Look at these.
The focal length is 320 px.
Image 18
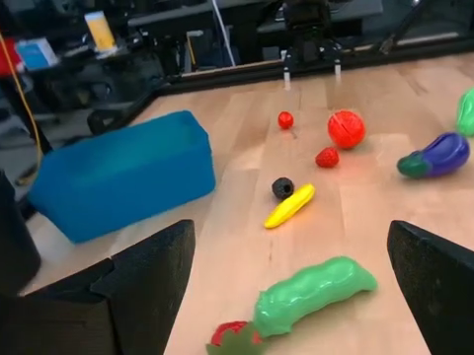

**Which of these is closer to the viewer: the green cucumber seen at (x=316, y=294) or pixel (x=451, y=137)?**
That's the green cucumber seen at (x=316, y=294).

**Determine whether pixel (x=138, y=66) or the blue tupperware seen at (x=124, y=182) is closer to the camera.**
Going with the blue tupperware seen at (x=124, y=182).

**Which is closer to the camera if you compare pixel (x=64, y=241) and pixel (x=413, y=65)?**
I'd say pixel (x=64, y=241).

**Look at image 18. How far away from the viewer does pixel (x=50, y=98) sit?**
About 3.685 m.

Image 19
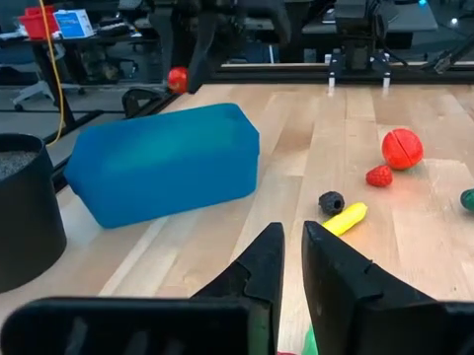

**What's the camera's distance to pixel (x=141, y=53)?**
Looks like 3.565 m.

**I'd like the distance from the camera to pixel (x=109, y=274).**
Looks like 0.276 m.

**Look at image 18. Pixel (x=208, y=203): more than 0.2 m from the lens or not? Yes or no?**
yes

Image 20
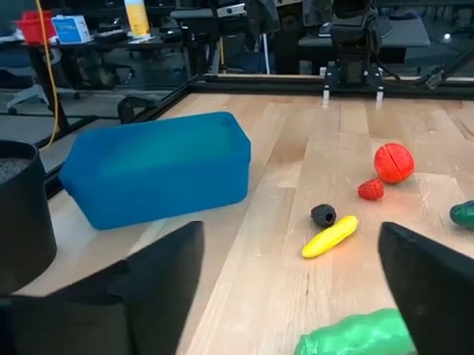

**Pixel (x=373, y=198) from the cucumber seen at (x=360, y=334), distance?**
That's roughly 0.182 m.

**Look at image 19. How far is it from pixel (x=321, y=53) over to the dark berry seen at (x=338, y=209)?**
approx 0.781 m

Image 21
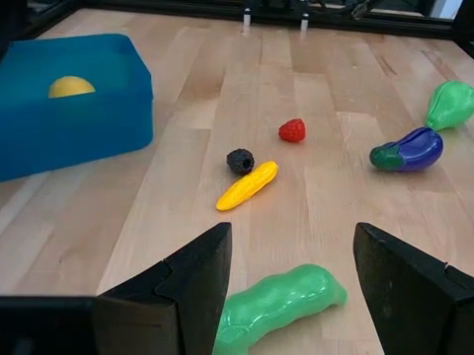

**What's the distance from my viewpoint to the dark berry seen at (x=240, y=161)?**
Its depth is about 0.273 m.

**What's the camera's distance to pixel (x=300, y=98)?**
Looks like 0.393 m.

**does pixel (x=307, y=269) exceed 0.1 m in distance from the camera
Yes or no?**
yes

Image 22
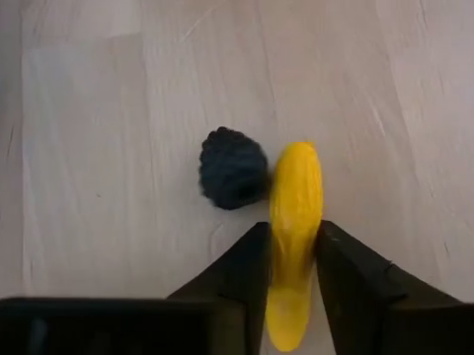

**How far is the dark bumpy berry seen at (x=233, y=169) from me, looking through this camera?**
0.095 m.

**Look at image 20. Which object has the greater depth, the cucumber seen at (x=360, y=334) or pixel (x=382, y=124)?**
Pixel (x=382, y=124) is further away.

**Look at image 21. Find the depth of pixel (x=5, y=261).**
Around 0.219 m.

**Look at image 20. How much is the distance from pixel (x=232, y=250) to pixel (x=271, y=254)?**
0.036 m

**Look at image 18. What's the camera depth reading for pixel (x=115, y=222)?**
Approximately 0.352 m.

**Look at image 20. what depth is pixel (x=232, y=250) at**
0.293 m or so.

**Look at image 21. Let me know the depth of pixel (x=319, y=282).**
The depth is 0.180 m.

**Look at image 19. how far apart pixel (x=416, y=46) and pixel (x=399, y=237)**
The distance is about 0.764 m.

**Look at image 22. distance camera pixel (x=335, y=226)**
Somewhere near 0.094 m.

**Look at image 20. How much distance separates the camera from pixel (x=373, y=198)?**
Maybe 0.334 m.

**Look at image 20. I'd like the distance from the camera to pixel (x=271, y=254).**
Maybe 0.286 m.

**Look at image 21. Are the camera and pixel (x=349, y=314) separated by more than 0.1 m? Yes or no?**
yes

